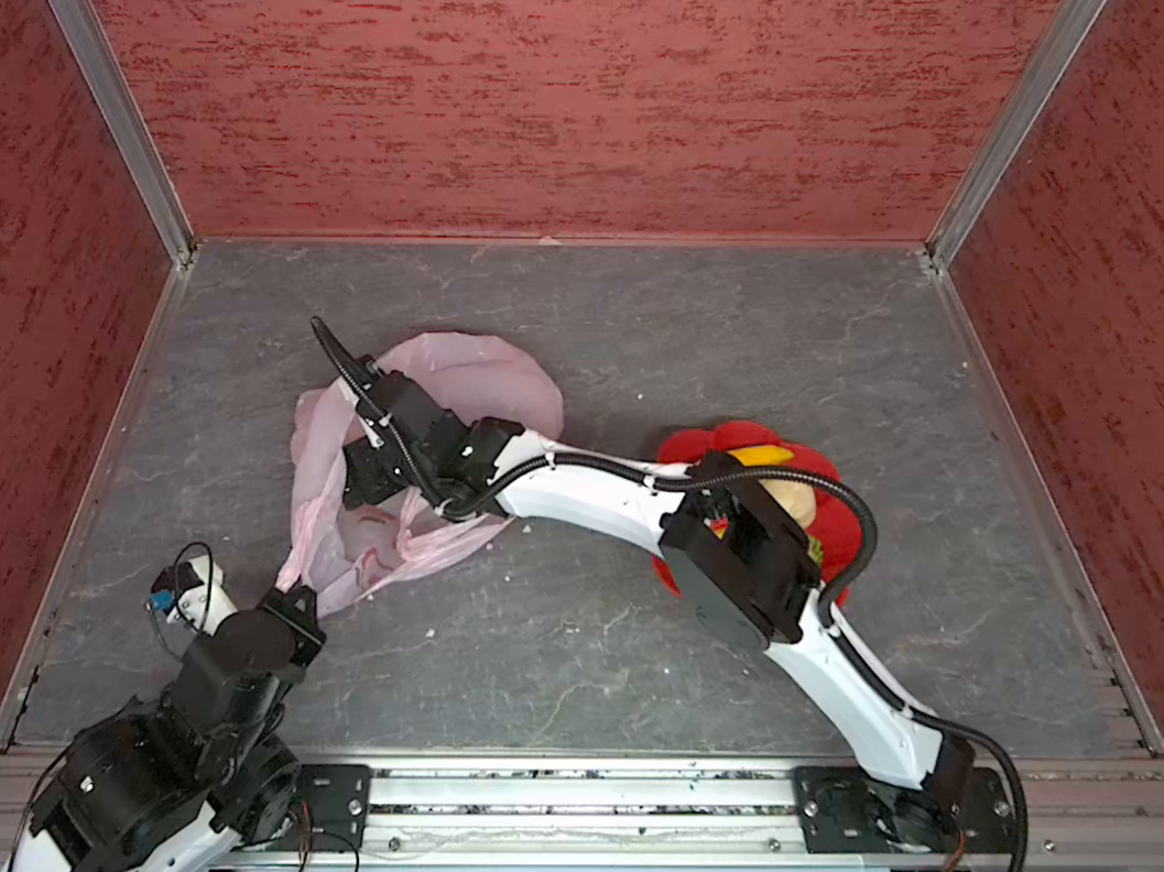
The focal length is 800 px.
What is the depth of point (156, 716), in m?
0.568
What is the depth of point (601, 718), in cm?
81.1
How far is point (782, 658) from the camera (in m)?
0.614
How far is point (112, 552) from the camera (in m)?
0.924
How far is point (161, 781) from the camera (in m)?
0.530
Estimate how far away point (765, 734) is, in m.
0.806
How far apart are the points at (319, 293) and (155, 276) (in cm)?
26.7
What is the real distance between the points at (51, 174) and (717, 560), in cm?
86.7
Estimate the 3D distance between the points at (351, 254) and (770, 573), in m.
0.828
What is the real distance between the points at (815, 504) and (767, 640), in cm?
36.9
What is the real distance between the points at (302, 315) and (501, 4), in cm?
51.1
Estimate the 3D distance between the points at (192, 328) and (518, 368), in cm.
49.8
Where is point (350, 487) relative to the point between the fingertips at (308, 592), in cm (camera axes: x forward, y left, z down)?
6.5, -2.6, -8.9
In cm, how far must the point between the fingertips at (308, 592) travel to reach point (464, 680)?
19.3
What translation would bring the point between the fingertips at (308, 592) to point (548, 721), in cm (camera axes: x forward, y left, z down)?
3.3, -23.5, 14.2
